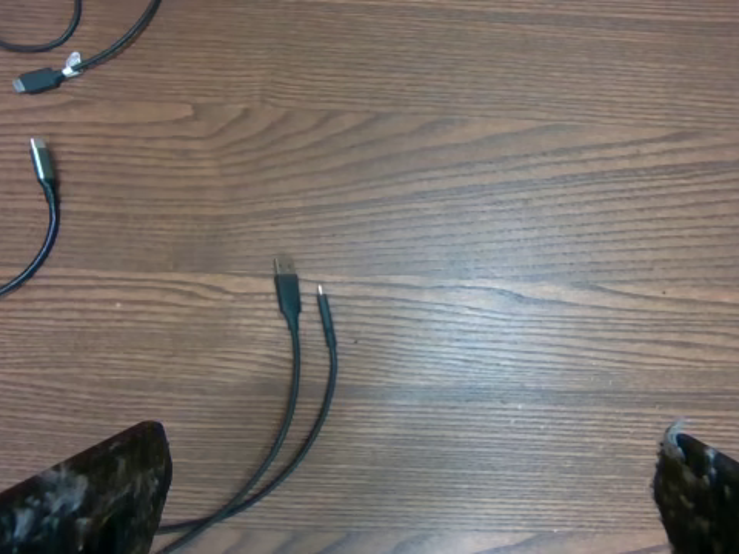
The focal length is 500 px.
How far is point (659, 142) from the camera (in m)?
0.373
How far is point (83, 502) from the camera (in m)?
0.071
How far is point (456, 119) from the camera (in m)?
0.367
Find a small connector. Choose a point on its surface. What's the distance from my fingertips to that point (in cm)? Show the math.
Where the fingertips would meet: pixel (415, 455), depth ~ 9.5 cm
Small connector: pixel (43, 79), depth ~ 34.7 cm
Forward = object depth - fingertip depth = 34.7 - 9.5 = 25.2 cm
Right of the fingertips ~ -26.3 cm
Down from the fingertips ~ -17.3 cm
Straight-line distance = sqrt(forward**2 + right**2 + down**2) = sqrt(25.2**2 + (-26.3)**2 + (-17.3)**2) = 40.3 cm
